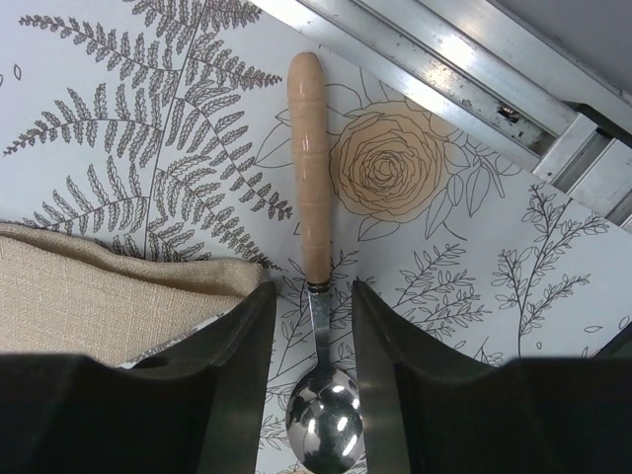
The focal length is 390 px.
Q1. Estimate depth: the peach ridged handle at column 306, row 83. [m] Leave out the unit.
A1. 0.114

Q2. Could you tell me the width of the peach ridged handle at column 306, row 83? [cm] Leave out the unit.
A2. 1.1

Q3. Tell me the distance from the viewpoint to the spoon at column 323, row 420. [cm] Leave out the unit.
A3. 16.4

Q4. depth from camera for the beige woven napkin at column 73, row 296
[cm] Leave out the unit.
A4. 14.9

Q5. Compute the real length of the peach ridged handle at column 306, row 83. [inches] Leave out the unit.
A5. 3.0

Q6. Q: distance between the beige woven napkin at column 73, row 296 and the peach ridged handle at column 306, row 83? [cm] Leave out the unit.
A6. 11.9

